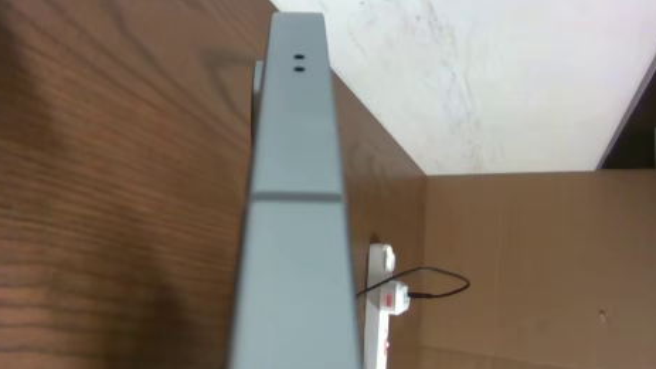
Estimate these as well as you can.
pixel (3, 364) camera depth: 21.0cm
camera-to-pixel (488, 222) distance: 110.3cm
pixel (381, 186) observed depth: 83.0cm
range to pixel (563, 65): 57.3cm
